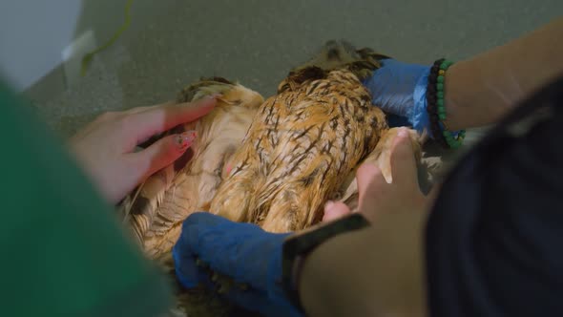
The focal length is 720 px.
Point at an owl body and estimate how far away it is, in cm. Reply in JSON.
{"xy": [300, 152], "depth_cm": 52.5}
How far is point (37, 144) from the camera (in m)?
0.283
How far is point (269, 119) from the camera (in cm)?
55.0
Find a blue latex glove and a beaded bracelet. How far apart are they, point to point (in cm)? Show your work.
Blue latex glove: at (401, 93), depth ≈ 58.6 cm
Beaded bracelet: at (439, 106), depth ≈ 56.3 cm
Gap across the image ≈ 2.9 cm
Depth gap = 58.6 - 56.3 = 2.3 cm
Distance = sqrt(gap across the image^2 + depth gap^2) = sqrt(2.9^2 + 2.3^2) = 3.7 cm
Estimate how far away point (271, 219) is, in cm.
51.0
